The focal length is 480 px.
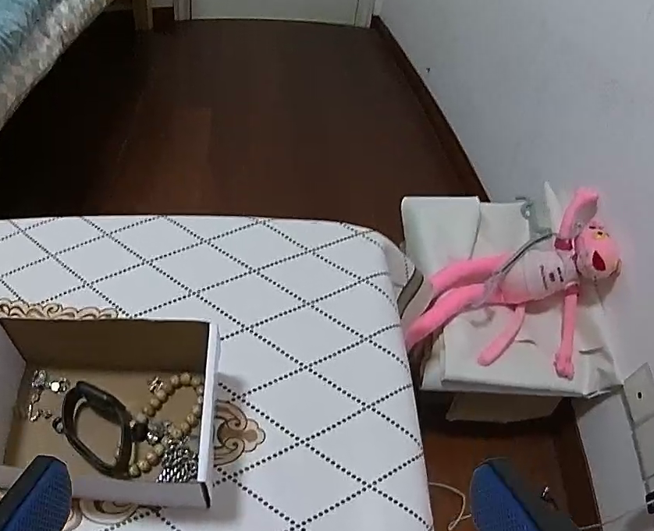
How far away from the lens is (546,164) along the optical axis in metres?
0.956

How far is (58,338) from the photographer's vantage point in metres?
0.333

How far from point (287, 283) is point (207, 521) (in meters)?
0.236

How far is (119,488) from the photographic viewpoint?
26.5cm

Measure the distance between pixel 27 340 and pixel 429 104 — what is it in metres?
1.539

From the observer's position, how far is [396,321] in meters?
0.455

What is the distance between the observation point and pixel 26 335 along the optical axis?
1.076 feet

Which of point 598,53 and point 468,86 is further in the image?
point 468,86

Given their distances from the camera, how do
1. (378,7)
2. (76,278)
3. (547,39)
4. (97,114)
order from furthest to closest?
(378,7) > (97,114) > (547,39) > (76,278)

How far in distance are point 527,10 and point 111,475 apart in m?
1.184

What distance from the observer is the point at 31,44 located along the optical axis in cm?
81.5

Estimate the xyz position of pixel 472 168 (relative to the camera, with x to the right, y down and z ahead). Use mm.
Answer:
(418, -282, 1322)

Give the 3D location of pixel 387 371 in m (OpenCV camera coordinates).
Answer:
(0.054, 0.092, 0.413)

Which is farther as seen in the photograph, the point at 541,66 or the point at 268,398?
the point at 541,66

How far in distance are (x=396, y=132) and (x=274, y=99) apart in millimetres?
427

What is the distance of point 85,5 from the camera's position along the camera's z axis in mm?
1055

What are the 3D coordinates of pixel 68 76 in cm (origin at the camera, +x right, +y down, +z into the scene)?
(-97.9, -77.9, 159.2)

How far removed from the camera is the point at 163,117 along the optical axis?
1432mm

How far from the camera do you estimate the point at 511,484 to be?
0.300 feet

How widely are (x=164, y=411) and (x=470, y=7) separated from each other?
137.7 cm

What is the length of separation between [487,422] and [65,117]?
1.520 m

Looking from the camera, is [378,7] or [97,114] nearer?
[97,114]

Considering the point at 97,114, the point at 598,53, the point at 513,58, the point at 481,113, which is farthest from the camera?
the point at 97,114
